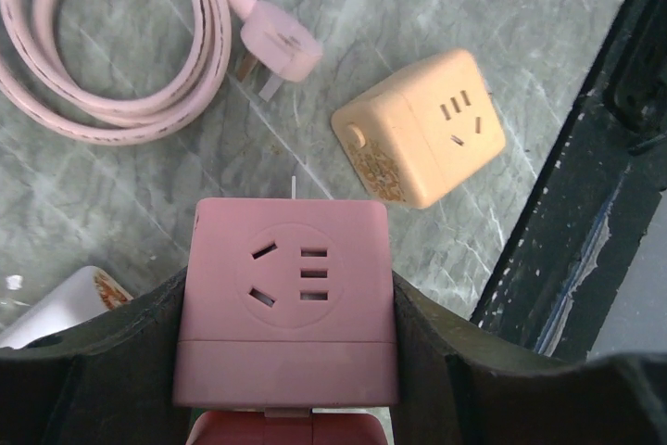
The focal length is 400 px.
<question>Which direction should the pink adapter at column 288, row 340 be nudged, right or left, to bring it sideways toward the socket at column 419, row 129 in the picture?</question>
<answer>Right.</answer>
<question>To swap the places of the pink adapter and the socket, which way in the image must the pink adapter move, left or right?</question>
<answer>Right.</answer>
<question>Suppose the image is mirrored top-to-bottom; is the socket then positioned lower in it than the pink adapter?</question>
<answer>Yes.</answer>
